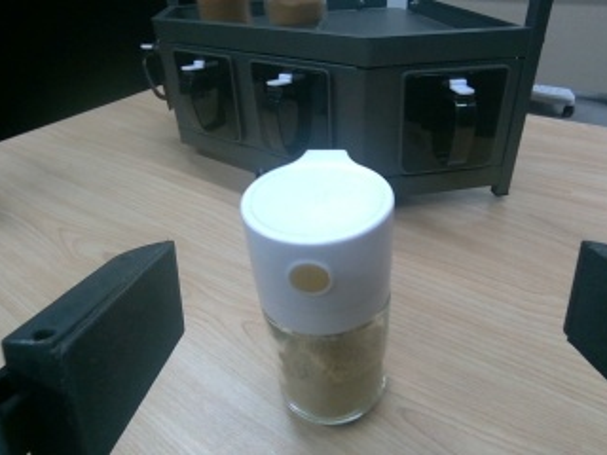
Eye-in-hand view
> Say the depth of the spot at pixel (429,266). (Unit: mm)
314
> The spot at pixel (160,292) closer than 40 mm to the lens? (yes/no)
no
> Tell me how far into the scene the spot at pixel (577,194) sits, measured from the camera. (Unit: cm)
37
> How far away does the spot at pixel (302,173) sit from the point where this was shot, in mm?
175
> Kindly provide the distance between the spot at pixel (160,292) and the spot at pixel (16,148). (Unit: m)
0.63
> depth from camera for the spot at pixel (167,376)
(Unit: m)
0.26
